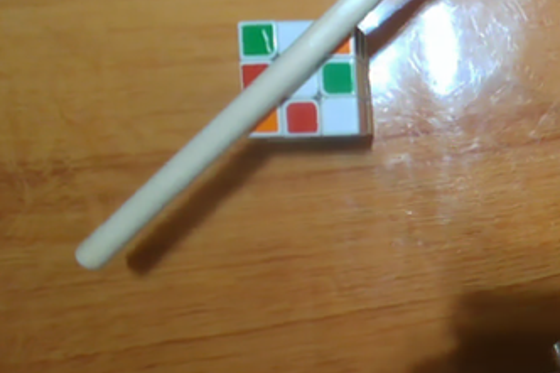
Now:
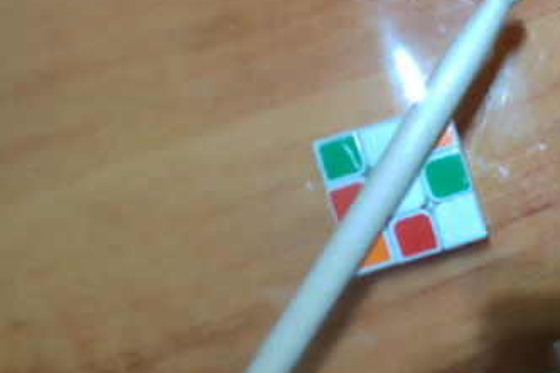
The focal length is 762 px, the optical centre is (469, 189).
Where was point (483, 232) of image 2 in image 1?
[357, 130]
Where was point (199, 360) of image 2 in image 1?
[112, 180]
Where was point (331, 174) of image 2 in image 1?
[246, 51]
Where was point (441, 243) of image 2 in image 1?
[320, 130]
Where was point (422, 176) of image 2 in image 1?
[319, 73]
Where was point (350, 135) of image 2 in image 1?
[269, 24]
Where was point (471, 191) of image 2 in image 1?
[355, 96]
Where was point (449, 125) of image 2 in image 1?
[350, 38]
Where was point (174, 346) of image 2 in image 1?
[94, 164]
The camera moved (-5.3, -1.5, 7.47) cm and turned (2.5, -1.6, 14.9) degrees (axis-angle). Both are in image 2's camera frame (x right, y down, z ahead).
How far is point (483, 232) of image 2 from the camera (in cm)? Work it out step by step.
Same point in image 1: (357, 130)
Lens distortion: small
Without the rotation = (357, 130) rotated by (-2.5, 1.6, -14.9) degrees = (372, 191)
Parallax in x = 372 - 483 = -111 px
Pixels from centre = 372 - 469 = -97 px
Depth = (focal length * move right - pixels from centre * move ahead) / parallax = (762 * (-5.3) - (-97) * 7.47) / (-111) = (-4038.6 - (-724.59)) / (-111) = -3314.01 / (-111) = 29.9 cm
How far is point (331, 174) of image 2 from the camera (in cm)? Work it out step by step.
Same point in image 1: (246, 51)
Lens distortion: small
Without the rotation = (246, 51) rotated by (-2.5, 1.6, -14.9) degrees = (247, 144)
Parallax in x = 247 - 331 = -84 px
Pixels from centre = 247 - 469 = -222 px
Depth = (focal length * move right - pixels from centre * move ahead) / parallax = (762 * (-5.3) - (-222) * 7.47) / (-84) = (-4038.6 - (-1658.34)) / (-84) = -2380.26 / (-84) = 28.3 cm
